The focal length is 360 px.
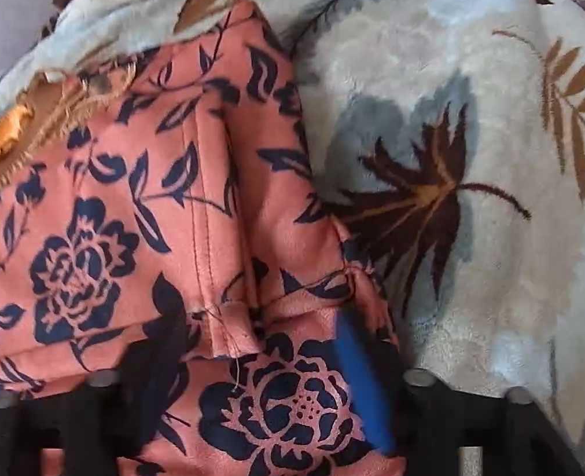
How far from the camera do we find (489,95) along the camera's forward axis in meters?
0.160

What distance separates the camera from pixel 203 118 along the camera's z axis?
6.62 inches

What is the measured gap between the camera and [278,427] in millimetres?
129

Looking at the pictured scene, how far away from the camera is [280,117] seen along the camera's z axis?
16.6cm

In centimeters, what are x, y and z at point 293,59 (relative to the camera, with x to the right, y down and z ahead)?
(0.2, -11.2, 20.6)

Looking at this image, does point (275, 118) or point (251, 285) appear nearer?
point (251, 285)

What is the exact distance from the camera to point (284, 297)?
0.141 metres

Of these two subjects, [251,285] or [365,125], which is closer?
[251,285]

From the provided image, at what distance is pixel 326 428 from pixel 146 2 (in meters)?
0.365

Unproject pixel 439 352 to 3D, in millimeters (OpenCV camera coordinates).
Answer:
(61, 47, 132)

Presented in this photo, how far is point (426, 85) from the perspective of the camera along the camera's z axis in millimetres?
177

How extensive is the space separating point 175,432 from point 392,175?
154 mm

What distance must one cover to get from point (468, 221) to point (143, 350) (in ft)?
0.453

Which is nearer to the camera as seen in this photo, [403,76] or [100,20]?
[403,76]

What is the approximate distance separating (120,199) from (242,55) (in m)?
0.106

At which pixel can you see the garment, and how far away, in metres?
(89, 224), 0.165 metres

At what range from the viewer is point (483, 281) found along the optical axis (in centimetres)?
13.7

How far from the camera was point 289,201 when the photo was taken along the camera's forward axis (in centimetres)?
15.2
